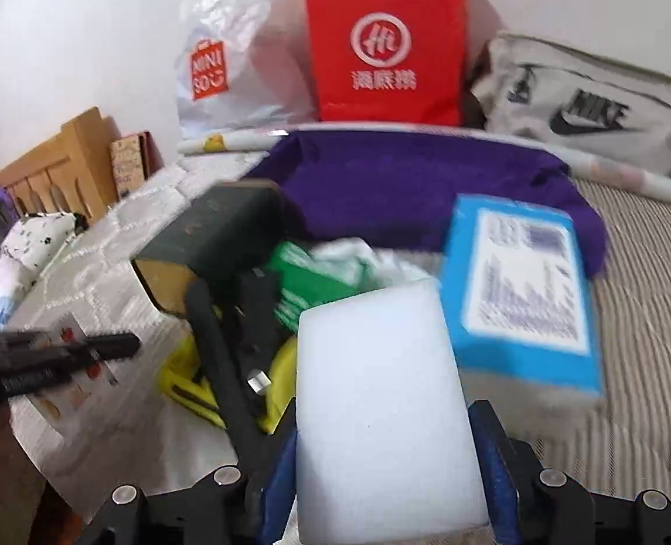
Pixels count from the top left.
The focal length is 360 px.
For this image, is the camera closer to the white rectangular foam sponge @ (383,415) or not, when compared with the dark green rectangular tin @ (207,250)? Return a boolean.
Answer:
true
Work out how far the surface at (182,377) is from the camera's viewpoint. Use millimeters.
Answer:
about 206 mm
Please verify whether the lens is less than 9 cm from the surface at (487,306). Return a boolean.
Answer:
false
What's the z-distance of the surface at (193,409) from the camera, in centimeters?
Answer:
about 19.5 cm
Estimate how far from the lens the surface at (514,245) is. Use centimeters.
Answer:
about 20.1 cm
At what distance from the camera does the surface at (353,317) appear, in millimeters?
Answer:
about 109 mm
